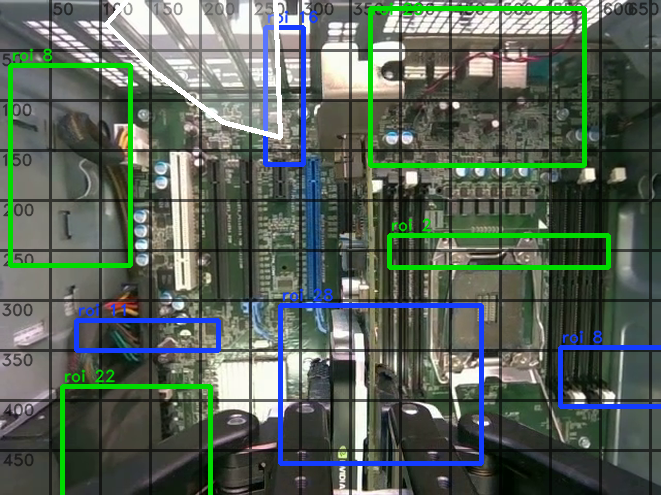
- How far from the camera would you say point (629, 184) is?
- 26.3 centimetres
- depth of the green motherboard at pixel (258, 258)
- 26.5 centimetres
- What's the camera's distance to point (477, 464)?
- 9.3 centimetres
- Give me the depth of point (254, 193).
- 26.2 centimetres
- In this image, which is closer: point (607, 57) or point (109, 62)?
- point (109, 62)
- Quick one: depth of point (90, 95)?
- 22.5 centimetres
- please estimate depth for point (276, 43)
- 19.0 centimetres
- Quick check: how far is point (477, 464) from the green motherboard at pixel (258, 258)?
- 19.6 centimetres
